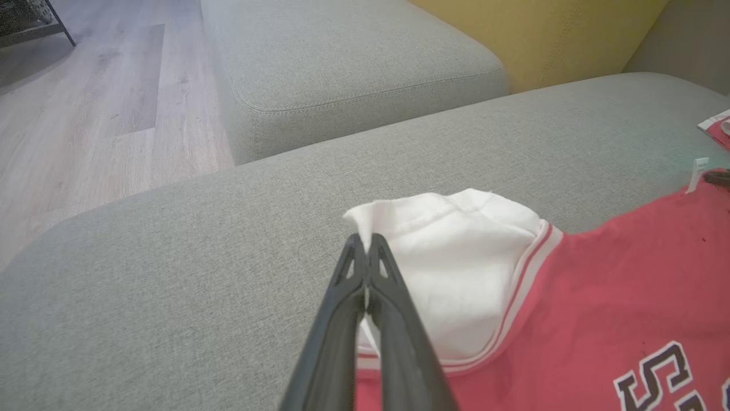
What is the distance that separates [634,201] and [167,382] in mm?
390

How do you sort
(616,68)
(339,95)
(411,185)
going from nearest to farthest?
1. (411,185)
2. (339,95)
3. (616,68)

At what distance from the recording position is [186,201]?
255 mm

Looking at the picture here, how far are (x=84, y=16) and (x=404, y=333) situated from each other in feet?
8.92

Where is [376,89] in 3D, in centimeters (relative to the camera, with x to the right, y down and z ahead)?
(2.2, -18.3, 47.4)

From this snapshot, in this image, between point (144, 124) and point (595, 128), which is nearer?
point (595, 128)

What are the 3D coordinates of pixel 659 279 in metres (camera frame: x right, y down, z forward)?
(0.218, 0.060, 0.193)

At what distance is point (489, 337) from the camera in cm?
13.8

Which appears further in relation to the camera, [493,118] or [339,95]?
[339,95]

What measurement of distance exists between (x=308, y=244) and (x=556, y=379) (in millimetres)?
178

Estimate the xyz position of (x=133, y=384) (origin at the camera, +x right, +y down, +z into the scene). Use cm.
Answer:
(-13.4, 11.0, 15.5)

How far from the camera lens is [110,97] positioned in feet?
3.42

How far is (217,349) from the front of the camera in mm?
167

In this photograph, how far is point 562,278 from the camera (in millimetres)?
191

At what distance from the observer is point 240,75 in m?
0.48

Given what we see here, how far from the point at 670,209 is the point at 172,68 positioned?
5.185ft

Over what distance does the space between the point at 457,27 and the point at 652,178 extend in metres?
0.61

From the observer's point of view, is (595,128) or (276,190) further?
(595,128)

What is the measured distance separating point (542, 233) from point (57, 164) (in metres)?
1.21

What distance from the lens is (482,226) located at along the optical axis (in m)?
0.14

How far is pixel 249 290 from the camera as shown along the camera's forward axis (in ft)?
0.63

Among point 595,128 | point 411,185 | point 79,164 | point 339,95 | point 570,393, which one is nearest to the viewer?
point 570,393

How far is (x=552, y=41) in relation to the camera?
538mm
